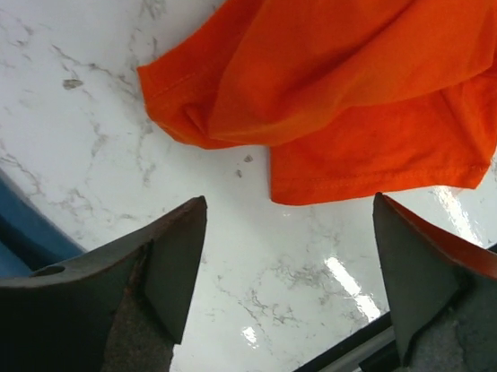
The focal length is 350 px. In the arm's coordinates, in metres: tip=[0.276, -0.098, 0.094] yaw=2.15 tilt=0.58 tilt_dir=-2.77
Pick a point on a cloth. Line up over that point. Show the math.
Cloth: pixel (361, 58)
Going straight down, the gripper lands at: (273, 148)
Offset right in the image ~ 0.036 m
Offset up in the image ~ 0.057 m
Image right, in the arm's axes = (cos(yaw), sin(yaw)) = (cos(2.15), sin(2.15)) = (-0.547, 0.837)
Image up, in the arm's axes = (-sin(yaw), cos(yaw)) = (-0.837, -0.547)
Move = offset right * image right + offset up * image up = 0.036 * (-0.547, 0.837) + 0.057 * (-0.837, -0.547) = (-0.067, -0.001) m
New position = tip + move = (0.276, -0.098) + (-0.067, -0.001) = (0.209, -0.099) m
Distance to move = sqrt((-0.067)**2 + (-0.001)**2) = 0.067 m
Lined up to begin with (within 0.02 m)? 0.067 >= 0.02, so no
